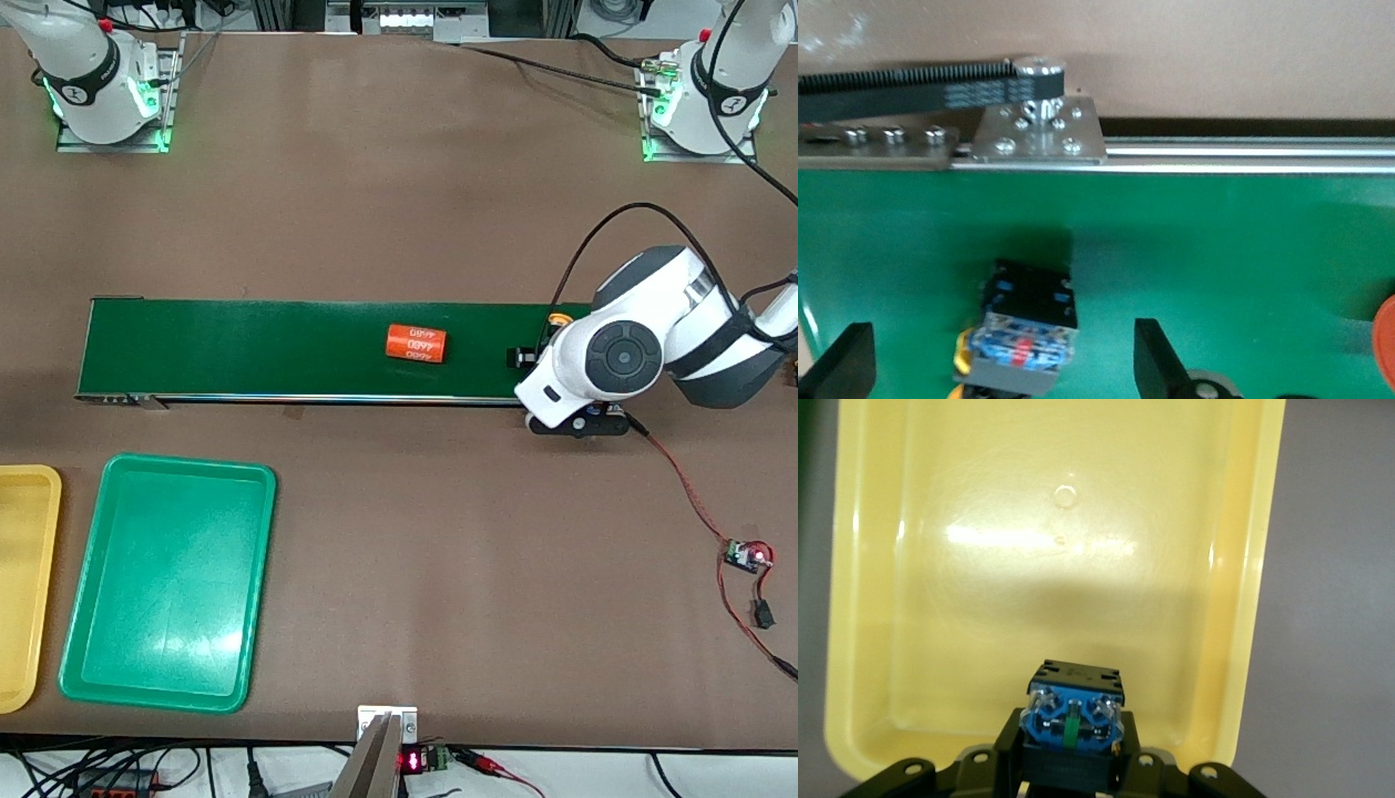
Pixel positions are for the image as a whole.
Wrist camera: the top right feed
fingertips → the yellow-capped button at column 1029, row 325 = 0.9 centimeters
